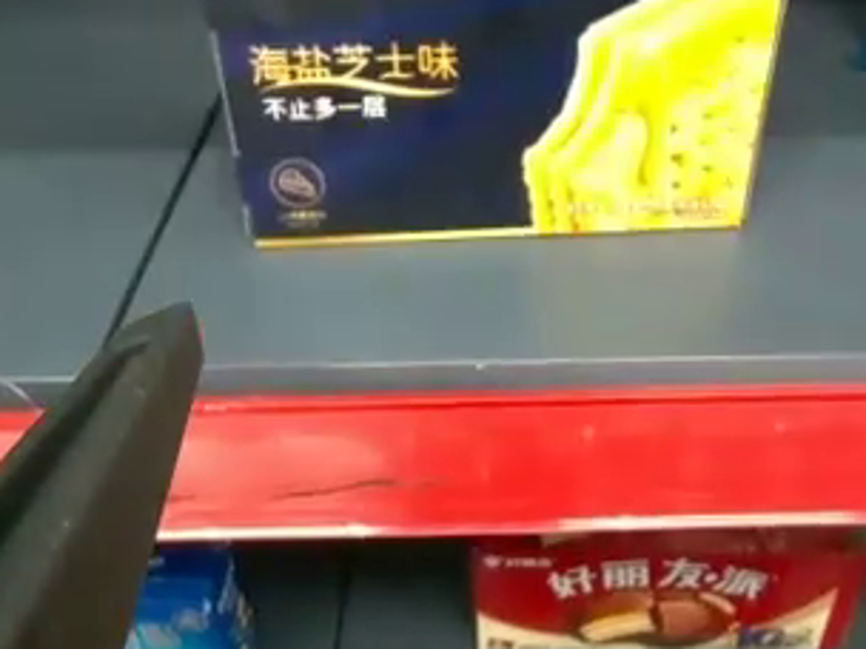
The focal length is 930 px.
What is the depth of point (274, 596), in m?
0.689
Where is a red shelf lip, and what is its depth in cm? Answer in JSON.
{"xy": [534, 459], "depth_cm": 26.7}
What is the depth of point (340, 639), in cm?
66.6
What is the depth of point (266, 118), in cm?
28.3
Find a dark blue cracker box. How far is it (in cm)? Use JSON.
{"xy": [488, 46], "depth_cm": 27.4}
